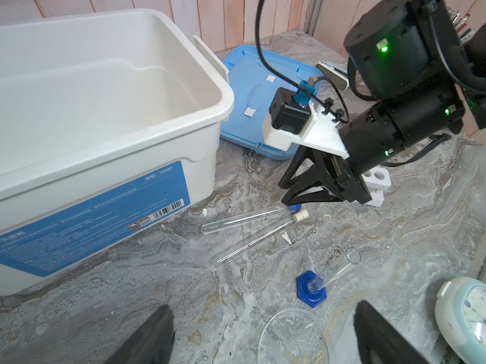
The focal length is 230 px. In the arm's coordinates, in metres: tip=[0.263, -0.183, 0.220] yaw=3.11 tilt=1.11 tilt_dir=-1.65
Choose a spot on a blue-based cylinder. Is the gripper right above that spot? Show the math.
Blue-based cylinder: pixel (311, 287)
Where the gripper would land: (242, 350)
Gap right in the image ≈ 0.088 m
Gap up in the image ≈ 0.065 m
Image right, in the arm's axes = (cos(yaw), sin(yaw)) = (cos(3.11), sin(3.11)) = (-1.000, 0.032)
Image up, in the arm's axes = (-sin(yaw), cos(yaw)) = (-0.032, -1.000)
Move = gap right · image right + gap up · image up = 0.088 · (-1.000, 0.032) + 0.065 · (-0.032, -1.000) = (-0.090, -0.062) m
Target = tip + move = (0.263, -0.183) + (-0.090, -0.062) = (0.173, -0.245) m
Length of the move = √((-0.090)² + (-0.062)²) = 0.109 m
Lined up (within 0.02 m)? 0.109 ≥ 0.02, so no
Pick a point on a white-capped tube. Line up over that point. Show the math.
White-capped tube: pixel (258, 240)
Where the gripper would land: (242, 350)
Gap right in the image ≈ 0.017 m
Gap up in the image ≈ 0.129 m
Image right, in the arm's axes = (cos(yaw), sin(yaw)) = (cos(3.11), sin(3.11)) = (-1.000, 0.032)
Image up, in the arm's axes = (-sin(yaw), cos(yaw)) = (-0.032, -1.000)
Move = gap right · image right + gap up · image up = 0.017 · (-1.000, 0.032) + 0.129 · (-0.032, -1.000) = (-0.021, -0.128) m
Target = tip + move = (0.263, -0.183) + (-0.021, -0.128) = (0.242, -0.311) m
Length of the move = √((-0.021)² + (-0.128)²) = 0.130 m
Lined up before moving (within 0.02 m)? 0.130 ≥ 0.02, so no
